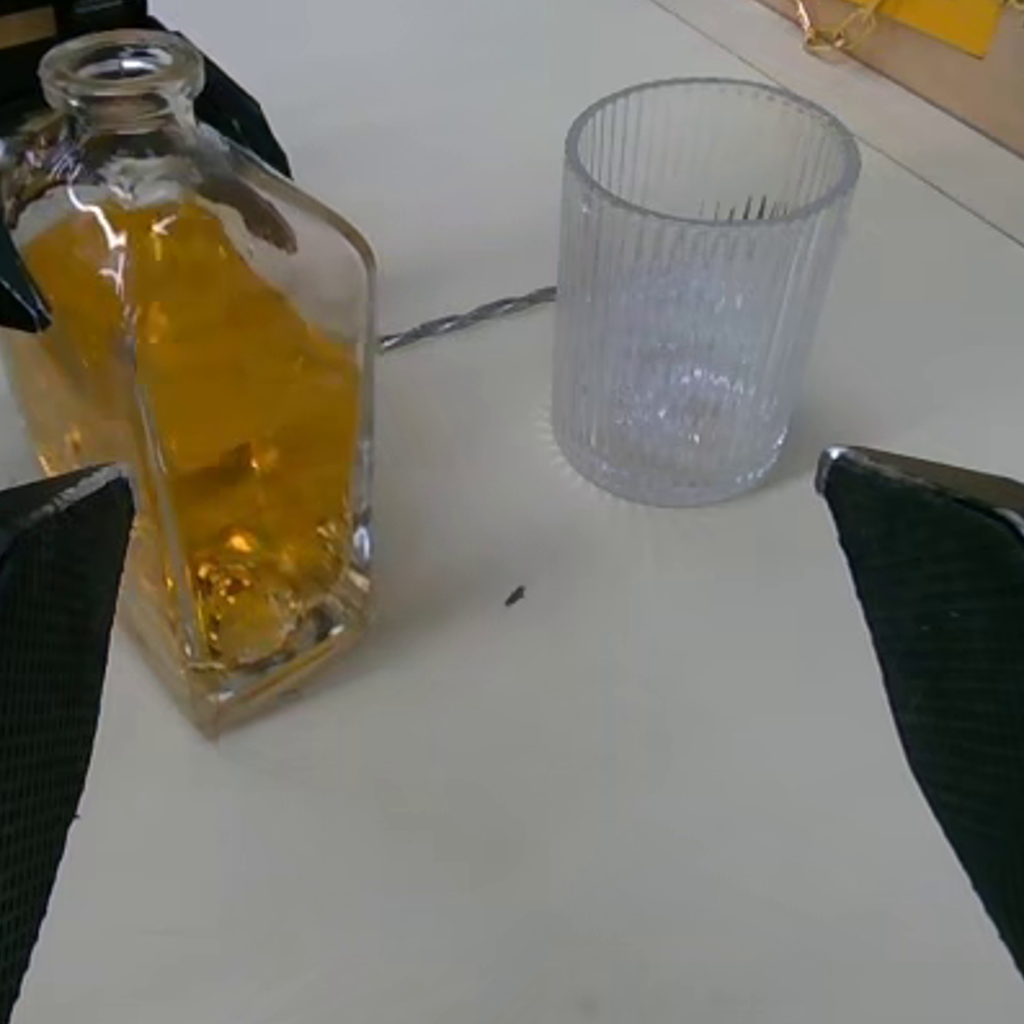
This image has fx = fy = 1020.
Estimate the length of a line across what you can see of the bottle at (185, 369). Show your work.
Real size ≈ 14.2 cm
Opposite edges: (180, 702), (191, 47)
Apparent size = √((191 − 180)² + (702 − 47)²) = 655 px
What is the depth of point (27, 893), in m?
0.07
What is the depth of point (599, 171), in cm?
26.5
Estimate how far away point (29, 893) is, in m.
0.07
